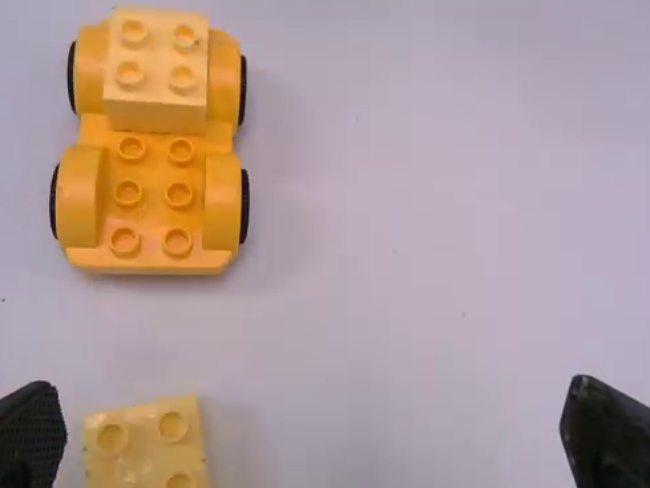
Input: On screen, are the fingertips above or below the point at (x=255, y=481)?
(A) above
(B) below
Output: A
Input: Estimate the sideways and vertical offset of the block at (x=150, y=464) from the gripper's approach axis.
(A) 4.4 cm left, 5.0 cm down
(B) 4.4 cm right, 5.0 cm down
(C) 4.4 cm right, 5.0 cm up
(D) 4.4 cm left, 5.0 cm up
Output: A
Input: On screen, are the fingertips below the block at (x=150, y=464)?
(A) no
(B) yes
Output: A
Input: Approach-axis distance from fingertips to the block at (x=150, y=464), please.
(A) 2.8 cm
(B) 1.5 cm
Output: A
